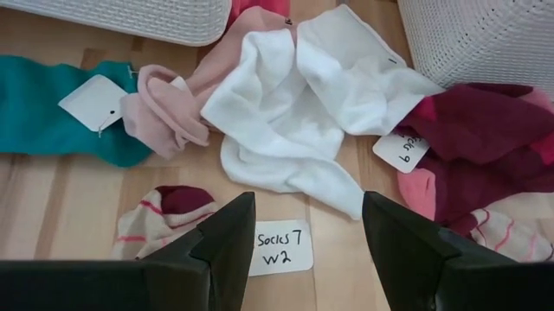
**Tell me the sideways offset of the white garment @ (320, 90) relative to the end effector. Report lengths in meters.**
0.018 m right, approximately.

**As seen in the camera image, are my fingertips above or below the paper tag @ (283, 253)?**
The fingertips appear above the paper tag @ (283, 253) in the camera image.

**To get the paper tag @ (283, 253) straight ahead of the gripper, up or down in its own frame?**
Move the gripper down.

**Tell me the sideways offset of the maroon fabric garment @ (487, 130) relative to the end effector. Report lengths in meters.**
0.153 m right, approximately.

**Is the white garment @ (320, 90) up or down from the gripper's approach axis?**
Go up.

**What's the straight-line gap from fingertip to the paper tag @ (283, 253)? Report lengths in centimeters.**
It measures 9.9 cm.

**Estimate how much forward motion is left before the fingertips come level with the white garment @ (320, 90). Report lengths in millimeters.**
Around 114 mm forward.

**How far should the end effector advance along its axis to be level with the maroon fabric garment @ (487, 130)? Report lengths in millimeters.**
Still 118 mm.

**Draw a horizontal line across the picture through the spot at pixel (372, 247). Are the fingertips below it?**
No.

